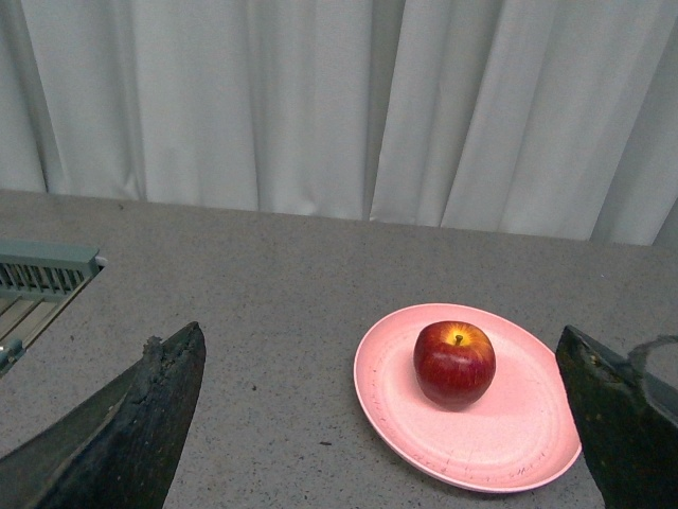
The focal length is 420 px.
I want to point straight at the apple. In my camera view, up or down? down
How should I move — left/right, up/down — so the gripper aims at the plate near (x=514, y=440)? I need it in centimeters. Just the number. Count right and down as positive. [15.5, 27.6]
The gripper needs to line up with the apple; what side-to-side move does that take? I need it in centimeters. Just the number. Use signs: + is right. 9.7
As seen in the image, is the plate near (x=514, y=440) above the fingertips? no
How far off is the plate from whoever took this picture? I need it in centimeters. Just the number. 39.4
